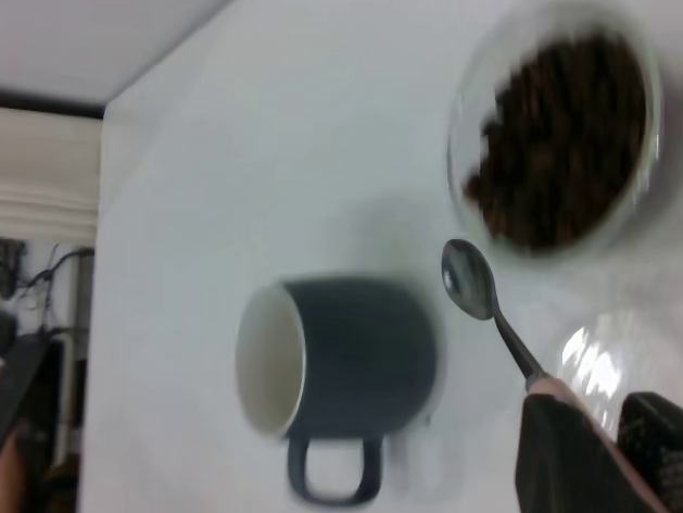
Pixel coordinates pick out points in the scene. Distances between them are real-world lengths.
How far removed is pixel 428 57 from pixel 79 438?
1130mm

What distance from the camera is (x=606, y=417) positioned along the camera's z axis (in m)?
0.282

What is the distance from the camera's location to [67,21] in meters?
0.673

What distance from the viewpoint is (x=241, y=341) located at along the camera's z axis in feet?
1.195

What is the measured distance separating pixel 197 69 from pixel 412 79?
0.327 metres

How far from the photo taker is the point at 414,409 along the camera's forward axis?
1.179 ft

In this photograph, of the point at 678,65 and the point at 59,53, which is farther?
the point at 59,53

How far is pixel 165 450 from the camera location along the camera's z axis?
0.655m

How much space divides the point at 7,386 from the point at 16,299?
36.7 centimetres

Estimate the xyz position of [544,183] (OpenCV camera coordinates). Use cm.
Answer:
(7.1, -2.6, 23.5)

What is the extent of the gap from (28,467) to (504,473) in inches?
56.15

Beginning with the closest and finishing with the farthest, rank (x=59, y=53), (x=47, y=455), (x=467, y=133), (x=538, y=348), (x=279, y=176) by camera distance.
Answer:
1. (x=467, y=133)
2. (x=538, y=348)
3. (x=279, y=176)
4. (x=59, y=53)
5. (x=47, y=455)

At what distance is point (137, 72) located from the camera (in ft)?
2.594

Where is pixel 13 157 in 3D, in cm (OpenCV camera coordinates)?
(-42.3, -12.8, 85.7)

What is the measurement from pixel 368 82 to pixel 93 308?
0.602 m

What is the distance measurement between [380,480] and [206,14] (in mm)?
473

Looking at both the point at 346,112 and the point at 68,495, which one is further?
the point at 68,495

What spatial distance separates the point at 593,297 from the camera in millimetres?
291

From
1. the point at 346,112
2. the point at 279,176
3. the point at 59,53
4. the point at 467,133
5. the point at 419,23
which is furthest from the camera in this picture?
the point at 59,53

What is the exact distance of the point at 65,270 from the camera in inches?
51.22

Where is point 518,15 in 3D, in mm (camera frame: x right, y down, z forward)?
(88, -119, 332)

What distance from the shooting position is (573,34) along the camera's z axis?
0.220 metres

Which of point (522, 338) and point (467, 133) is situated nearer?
point (467, 133)
